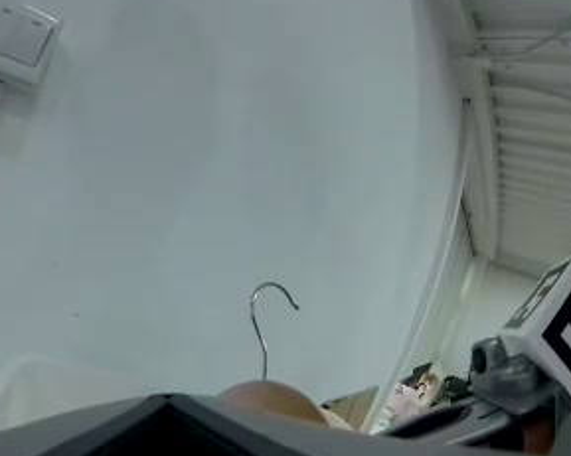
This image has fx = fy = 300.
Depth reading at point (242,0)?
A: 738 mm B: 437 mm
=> B: 437 mm
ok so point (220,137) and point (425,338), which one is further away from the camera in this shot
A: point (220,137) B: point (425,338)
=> B: point (425,338)
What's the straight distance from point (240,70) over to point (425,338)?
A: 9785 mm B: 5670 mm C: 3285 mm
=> C: 3285 mm
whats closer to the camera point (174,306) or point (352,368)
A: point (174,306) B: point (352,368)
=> A: point (174,306)
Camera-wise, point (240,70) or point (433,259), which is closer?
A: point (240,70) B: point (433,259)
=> A: point (240,70)
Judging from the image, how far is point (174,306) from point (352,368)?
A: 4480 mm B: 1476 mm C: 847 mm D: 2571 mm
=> C: 847 mm
